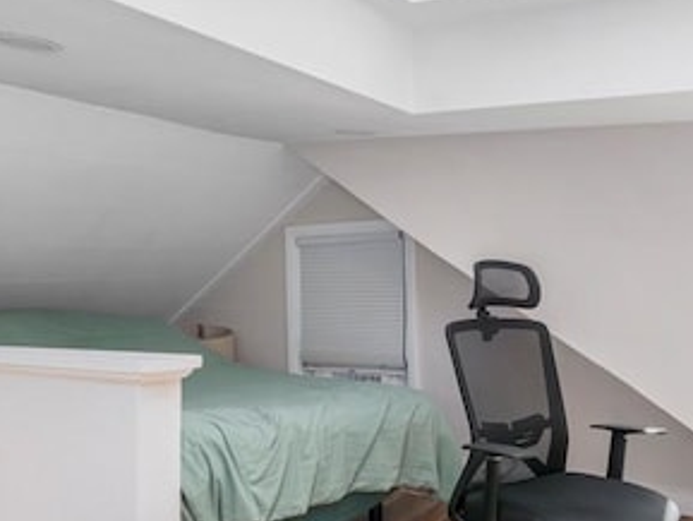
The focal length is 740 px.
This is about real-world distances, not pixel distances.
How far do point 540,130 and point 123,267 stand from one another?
7.95 ft

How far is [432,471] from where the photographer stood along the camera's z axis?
3.36m

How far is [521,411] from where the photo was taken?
2.58 m

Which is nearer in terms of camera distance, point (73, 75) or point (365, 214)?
point (73, 75)

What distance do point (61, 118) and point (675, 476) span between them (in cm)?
330

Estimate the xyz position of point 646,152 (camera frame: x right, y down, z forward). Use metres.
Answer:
(1.21, -0.43, 2.98)

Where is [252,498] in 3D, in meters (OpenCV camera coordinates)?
(-0.33, 0.84, 2.60)

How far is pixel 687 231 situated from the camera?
2.97 meters

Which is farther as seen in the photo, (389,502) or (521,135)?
(389,502)

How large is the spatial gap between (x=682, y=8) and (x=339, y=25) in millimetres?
1096

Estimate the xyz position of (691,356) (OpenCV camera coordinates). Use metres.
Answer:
(1.43, 0.40, 3.03)

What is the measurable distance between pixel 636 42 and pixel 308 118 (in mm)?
1301

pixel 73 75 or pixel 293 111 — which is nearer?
pixel 73 75

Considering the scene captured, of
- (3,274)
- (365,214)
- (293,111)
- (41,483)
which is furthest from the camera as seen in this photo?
(365,214)

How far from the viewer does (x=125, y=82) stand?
8.44 ft

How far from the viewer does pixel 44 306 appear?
163 inches

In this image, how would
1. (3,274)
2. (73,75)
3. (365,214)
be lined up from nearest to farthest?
1. (73,75)
2. (3,274)
3. (365,214)

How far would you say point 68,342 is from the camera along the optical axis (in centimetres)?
368

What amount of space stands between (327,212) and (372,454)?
1819 millimetres

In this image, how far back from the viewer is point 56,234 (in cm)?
363

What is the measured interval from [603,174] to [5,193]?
2.53 metres

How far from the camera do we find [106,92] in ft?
8.98

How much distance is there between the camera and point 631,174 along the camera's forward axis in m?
3.04
